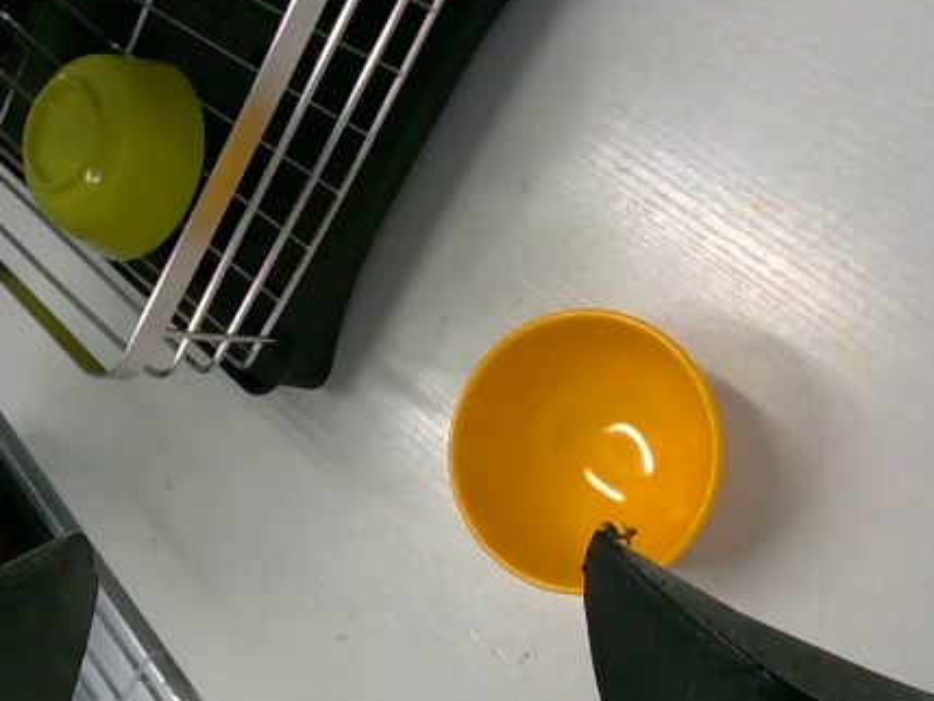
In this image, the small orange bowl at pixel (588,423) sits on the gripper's right.
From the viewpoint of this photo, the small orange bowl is 37cm away.
